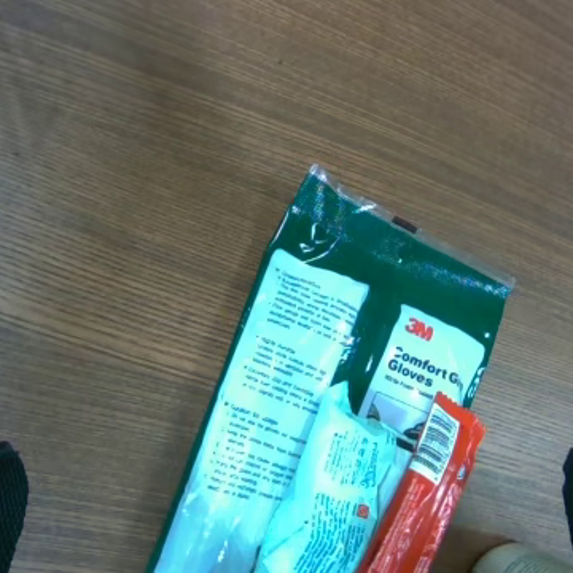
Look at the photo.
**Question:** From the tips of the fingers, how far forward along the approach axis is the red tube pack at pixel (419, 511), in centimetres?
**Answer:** I'd say 8.3 cm.

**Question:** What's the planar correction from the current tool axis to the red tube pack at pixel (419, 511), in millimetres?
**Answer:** Move 52 mm to the right and 108 mm down.

